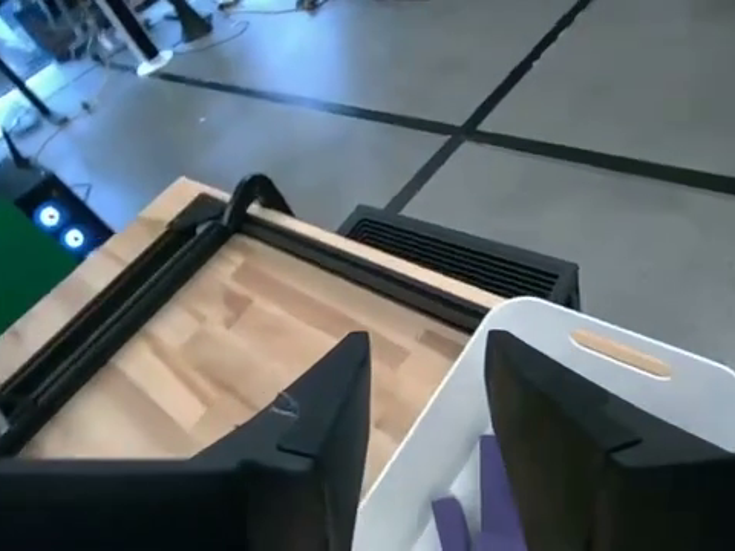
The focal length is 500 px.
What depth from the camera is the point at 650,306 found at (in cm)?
123.7

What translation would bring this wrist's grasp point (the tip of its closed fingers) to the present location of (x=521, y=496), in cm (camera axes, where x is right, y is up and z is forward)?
(1.1, -2.1, -2.3)

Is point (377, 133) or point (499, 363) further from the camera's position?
point (377, 133)

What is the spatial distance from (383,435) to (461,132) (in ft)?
5.82

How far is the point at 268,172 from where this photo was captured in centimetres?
225.2

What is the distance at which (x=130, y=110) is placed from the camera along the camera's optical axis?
10.808 feet

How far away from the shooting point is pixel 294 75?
9.208 ft

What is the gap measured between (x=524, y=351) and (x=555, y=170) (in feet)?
5.62

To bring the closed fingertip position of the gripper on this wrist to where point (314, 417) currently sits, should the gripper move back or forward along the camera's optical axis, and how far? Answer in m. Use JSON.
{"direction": "back", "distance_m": 0.040}

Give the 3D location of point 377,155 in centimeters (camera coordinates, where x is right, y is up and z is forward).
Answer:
(4.2, 49.4, 204.6)

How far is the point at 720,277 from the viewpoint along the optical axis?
1217mm

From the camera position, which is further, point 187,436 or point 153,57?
point 153,57

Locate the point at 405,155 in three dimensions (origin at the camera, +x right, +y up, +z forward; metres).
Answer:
(0.151, 0.480, 1.981)

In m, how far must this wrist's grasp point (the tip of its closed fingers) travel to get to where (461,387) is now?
0.19

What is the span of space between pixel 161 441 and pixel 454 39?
8.265 ft

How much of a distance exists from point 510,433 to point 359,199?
1844 millimetres

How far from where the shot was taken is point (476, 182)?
1.74 metres

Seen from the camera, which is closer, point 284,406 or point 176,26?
point 284,406

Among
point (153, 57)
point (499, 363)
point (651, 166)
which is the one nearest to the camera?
point (499, 363)

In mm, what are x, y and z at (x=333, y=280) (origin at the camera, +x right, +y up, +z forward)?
(-32, -5, 471)

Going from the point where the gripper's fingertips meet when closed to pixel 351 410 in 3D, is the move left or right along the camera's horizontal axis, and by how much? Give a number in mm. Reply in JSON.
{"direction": "left", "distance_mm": 18}

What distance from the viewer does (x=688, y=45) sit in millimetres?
1831

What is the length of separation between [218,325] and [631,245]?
125.6 centimetres

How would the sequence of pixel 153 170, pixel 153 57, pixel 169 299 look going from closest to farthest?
pixel 169 299
pixel 153 170
pixel 153 57

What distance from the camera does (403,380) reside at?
37.8 centimetres

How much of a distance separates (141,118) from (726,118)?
3.08 metres

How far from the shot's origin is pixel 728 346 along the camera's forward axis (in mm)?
1111
